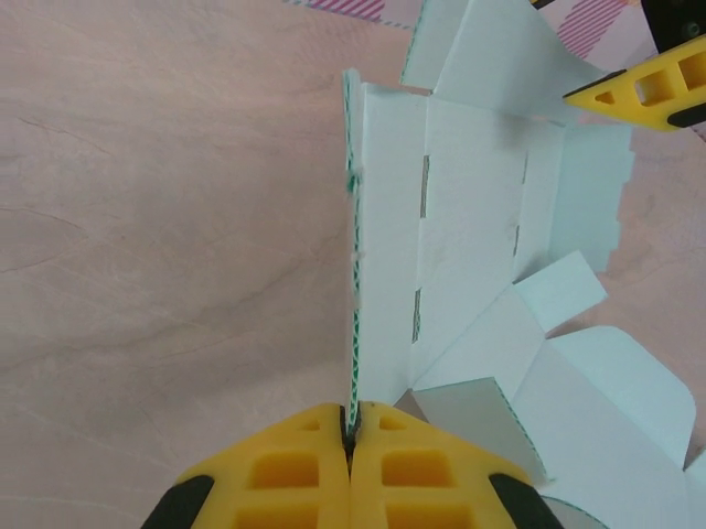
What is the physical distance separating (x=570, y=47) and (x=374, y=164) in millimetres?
670

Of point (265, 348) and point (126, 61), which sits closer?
point (265, 348)

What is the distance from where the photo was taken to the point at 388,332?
128mm

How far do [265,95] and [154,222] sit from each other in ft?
0.484

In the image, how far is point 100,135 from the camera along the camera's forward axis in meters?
0.246

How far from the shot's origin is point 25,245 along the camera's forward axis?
194mm

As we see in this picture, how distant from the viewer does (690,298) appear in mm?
353

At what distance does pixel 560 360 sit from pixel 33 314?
27.7 centimetres

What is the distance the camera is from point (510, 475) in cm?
6.2

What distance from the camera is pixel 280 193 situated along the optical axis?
0.266 m

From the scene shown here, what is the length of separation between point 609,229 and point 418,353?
0.653ft

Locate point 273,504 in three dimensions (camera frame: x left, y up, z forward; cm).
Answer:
(1.0, -3.1, 5.6)

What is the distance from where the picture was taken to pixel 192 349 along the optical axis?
0.192 meters

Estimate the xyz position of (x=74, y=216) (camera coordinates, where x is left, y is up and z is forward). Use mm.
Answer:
(133, 24, 210)

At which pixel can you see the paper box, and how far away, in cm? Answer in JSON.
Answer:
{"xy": [469, 209], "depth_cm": 17.3}

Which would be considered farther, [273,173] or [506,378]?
[273,173]

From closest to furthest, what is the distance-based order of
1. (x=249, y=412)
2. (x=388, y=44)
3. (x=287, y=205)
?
(x=249, y=412) → (x=287, y=205) → (x=388, y=44)

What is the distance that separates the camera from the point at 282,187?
0.886 ft
